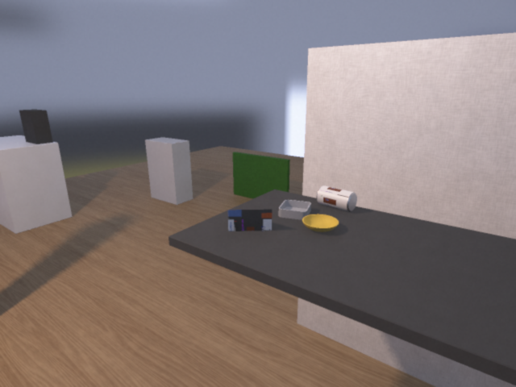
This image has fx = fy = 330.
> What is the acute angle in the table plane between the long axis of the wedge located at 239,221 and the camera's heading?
88 degrees
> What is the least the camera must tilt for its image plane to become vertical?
18 degrees
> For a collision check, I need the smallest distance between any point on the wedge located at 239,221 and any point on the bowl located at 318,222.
3.5 inches
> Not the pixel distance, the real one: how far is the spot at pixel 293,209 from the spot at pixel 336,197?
5.9 inches
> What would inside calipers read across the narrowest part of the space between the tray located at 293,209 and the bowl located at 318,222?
0.9 inches
